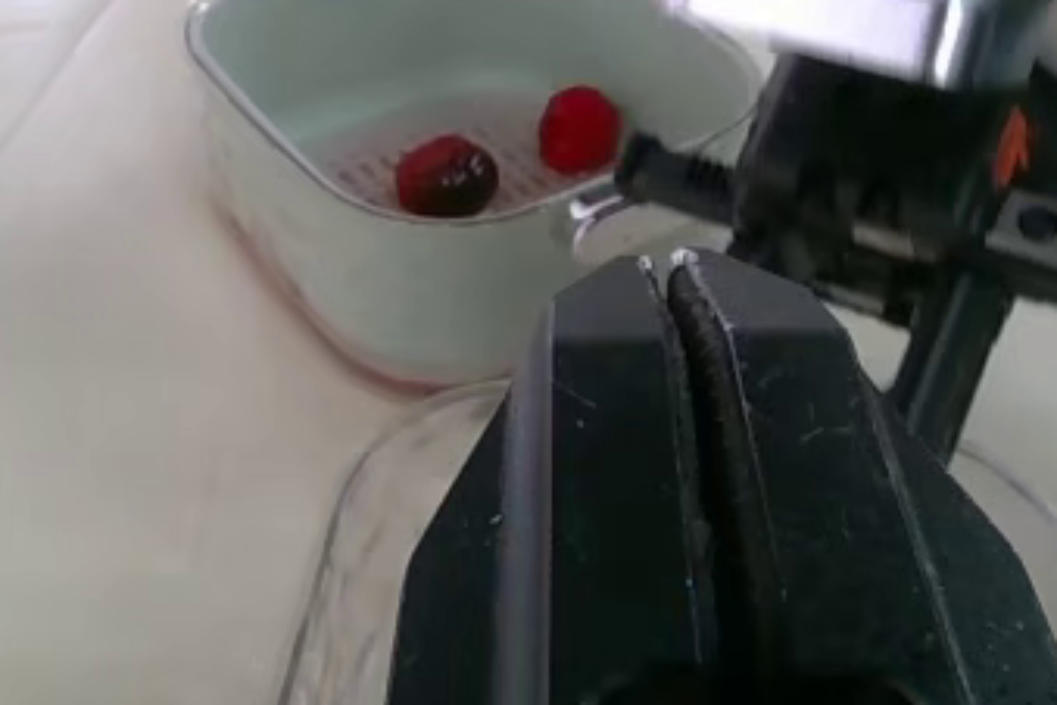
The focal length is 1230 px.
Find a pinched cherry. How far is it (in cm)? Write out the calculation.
Location: (447, 179)
Endpoints: (397, 176), (497, 176)
Size in the image = 497 - 397 = 100 px
Real size: about 3.2 cm
Depth = focal length * real size / size in the image = 1230 * 3.2 / 100 = 39.4 cm
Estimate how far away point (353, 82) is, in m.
0.448
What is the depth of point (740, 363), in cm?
7.1
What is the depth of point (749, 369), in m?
0.070
